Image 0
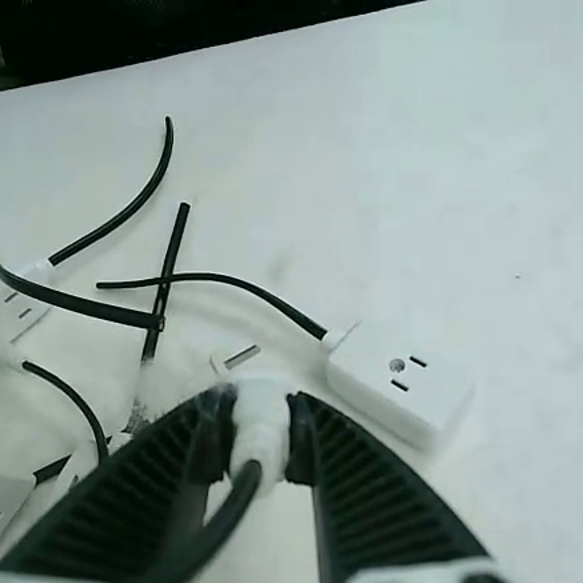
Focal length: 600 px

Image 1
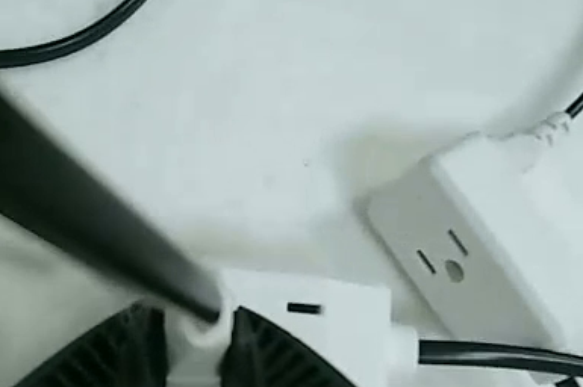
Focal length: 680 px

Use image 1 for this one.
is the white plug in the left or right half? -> Right.
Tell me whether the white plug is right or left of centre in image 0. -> Right.
